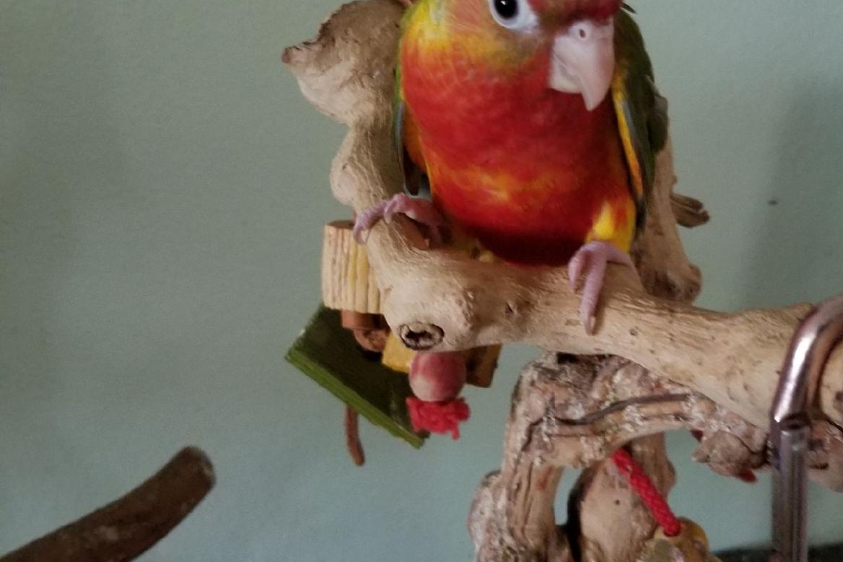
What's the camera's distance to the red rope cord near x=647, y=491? 0.328 m
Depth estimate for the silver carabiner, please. 0.236 m
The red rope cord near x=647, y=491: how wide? 0.006 m
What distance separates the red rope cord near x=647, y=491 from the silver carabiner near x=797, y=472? 0.098 m
